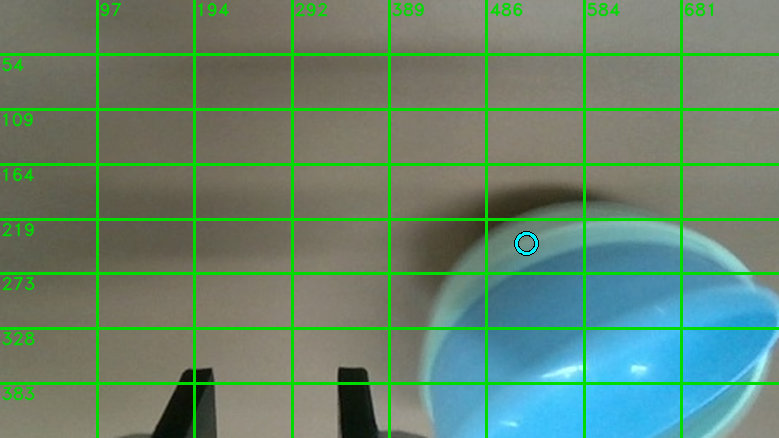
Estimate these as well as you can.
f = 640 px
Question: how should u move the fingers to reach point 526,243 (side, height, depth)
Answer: Right: 90 millimetres, up: 24 millimetres, forward: 82 millimetres.

